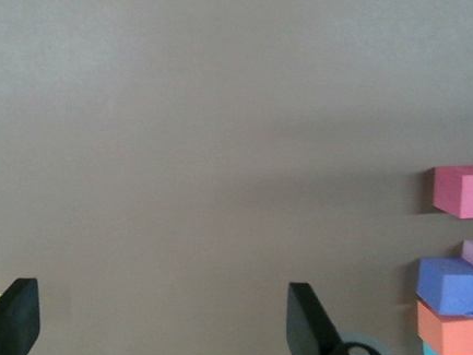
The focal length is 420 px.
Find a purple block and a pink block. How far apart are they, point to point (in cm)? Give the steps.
Purple block: pixel (452, 286), depth ≈ 57.3 cm
Pink block: pixel (469, 191), depth ≈ 55.0 cm
Difference in the image plane ≈ 13.3 cm
Depth difference = 57.3 - 55.0 = 2.3 cm
Straight-line distance = √(difference in the image plane² + depth difference²) = √(13.3² + 2.3²) = 13.5 cm
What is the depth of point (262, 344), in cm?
64.6
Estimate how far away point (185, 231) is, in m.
0.617
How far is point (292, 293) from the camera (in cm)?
15.2
